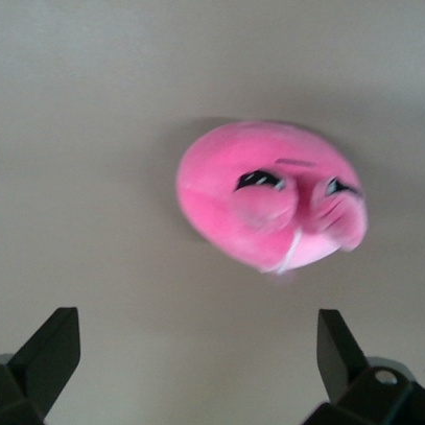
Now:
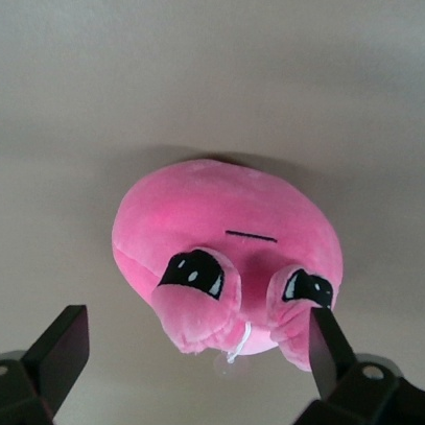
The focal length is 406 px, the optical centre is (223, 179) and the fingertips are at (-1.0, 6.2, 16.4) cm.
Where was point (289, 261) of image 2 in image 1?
[326, 178]
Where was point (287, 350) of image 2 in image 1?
[330, 238]
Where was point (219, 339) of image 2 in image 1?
[285, 221]
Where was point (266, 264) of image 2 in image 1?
[309, 181]
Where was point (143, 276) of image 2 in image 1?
[211, 204]
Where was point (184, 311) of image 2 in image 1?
[259, 198]
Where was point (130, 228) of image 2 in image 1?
[197, 169]
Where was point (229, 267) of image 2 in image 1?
[285, 177]
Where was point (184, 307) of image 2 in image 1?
[259, 196]
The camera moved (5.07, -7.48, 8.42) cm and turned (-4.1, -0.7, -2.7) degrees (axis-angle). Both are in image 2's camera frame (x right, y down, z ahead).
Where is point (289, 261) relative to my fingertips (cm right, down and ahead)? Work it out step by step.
In image 1: (326, 178)
Lens distortion: small
With the camera's turn undone = (326, 178) rotated by (4.1, 0.7, 2.7) degrees = (332, 154)
Parallax in y = 154 - 261 = -107 px
Pixels from centre = 154 - 179 = -25 px
Depth = (focal length · move down - pixels from centre · move ahead) / parallax = (406 · (-7.48) - (-25) · 8.42) / (-107) = (-3036.88 - (-210.5)) / (-107) = -2826.38 / (-107) = 26.4 cm
Right of the camera = (x - centre x) · depth / focal length = (289 - 223) · 26.4 / 406 = 4.3 cm
Down from the camera = (y - centre y) · depth / focal length = (261 - 179) · 26.4 / 406 = 5.3 cm
From the fingertips = (right, down, depth) - fingertips = (4.3, 5.3, 26.4) - (-1.0, 6.2, 16.4) = (5.3, -0.9, 10.0) cm
Would the fingertips close on that exact spot? no
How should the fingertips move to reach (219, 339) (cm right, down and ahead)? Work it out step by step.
In image 1: (285, 221)
Lens distortion: small
With the camera's turn undone = (285, 221) rotated by (4.1, 0.7, 2.7) degrees = (288, 195)
Parallax in y = 195 - 339 = -144 px
Pixels from centre = 195 - 179 = 16 px
Depth = (focal length · move down - pixels from centre · move ahead) / parallax = (406 · (-7.48) - 16 · 8.42) / (-144) = (-3036.88 - 134.72) / (-144) = -3171.6 / (-144) = 22.0 cm
Right of the camera = (x - centre x) · depth / focal length = (219 - 223) · 22.0 / 406 = -0.2 cm
Down from the camera = (y - centre y) · depth / focal length = (339 - 179) · 22.0 / 406 = 8.7 cm
From the fingertips = (right, down, depth) - fingertips = (-0.2, 8.7, 22.0) - (-1.0, 6.2, 16.4) = (0.8, 2.5, 5.6) cm
Would the fingertips close on that exact spot? no
